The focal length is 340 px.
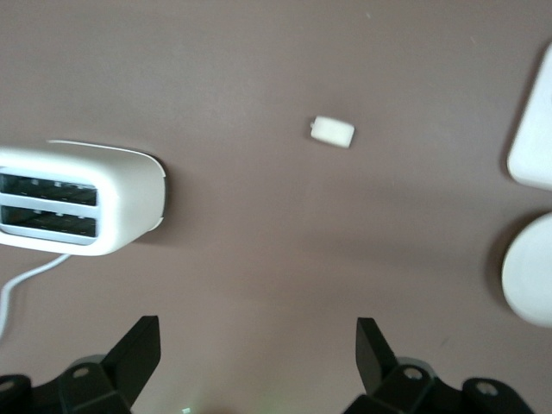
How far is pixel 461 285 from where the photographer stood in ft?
1.934

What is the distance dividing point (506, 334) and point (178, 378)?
0.625 meters

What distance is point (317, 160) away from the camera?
0.553 meters

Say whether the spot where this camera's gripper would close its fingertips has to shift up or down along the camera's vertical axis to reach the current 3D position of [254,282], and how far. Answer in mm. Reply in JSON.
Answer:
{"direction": "down", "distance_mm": 67}

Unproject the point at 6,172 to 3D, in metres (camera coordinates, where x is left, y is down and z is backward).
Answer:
(0.348, -0.049, -0.423)

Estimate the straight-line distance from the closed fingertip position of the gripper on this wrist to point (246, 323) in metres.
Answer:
0.484

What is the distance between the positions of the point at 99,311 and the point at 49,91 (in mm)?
399

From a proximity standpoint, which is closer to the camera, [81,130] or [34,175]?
[34,175]

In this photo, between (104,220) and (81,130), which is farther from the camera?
(81,130)

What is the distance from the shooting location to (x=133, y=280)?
2.014 ft

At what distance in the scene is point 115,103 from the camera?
546 mm

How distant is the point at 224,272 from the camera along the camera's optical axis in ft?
1.976

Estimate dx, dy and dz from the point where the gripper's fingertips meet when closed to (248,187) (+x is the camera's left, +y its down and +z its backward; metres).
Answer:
(0.040, -0.101, -0.402)

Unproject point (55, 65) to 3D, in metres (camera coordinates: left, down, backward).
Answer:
(0.361, -0.235, -0.537)

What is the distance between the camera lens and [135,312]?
0.628m

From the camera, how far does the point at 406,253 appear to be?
0.580m

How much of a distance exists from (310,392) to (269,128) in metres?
0.507

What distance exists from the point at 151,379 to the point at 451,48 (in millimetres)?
794

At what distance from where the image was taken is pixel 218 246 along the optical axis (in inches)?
23.29

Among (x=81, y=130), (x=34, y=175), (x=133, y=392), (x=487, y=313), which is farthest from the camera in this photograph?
(x=487, y=313)

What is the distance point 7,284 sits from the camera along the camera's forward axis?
0.625m

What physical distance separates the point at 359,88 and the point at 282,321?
426mm

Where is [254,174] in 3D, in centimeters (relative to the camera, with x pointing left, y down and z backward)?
(4.1, -6.0, -56.2)

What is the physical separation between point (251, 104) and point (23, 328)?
61.4 centimetres

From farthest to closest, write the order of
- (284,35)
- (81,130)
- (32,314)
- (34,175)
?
(32,314) > (81,130) > (284,35) > (34,175)

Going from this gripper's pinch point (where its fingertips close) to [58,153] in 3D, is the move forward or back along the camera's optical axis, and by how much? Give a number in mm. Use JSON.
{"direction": "forward", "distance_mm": 276}

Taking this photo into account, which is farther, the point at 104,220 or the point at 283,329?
the point at 283,329
